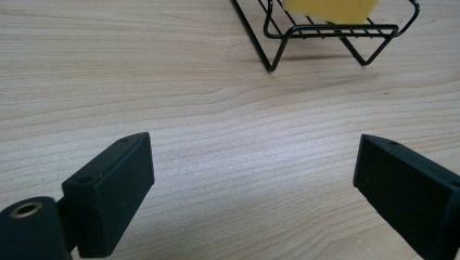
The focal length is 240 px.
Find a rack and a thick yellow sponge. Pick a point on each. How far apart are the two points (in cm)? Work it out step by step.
Rack: pixel (342, 33), depth ≈ 18.6 cm
Thick yellow sponge: pixel (337, 11), depth ≈ 18.6 cm
Gap in the image plane ≈ 1.8 cm
Depth gap = 18.6 − 18.6 = 0.0 cm
Straight-line distance = √(gap in the image plane² + depth gap²) = √(1.8² + 0.0²) = 1.8 cm
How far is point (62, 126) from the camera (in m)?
0.138
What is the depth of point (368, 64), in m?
0.228
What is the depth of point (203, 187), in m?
0.135
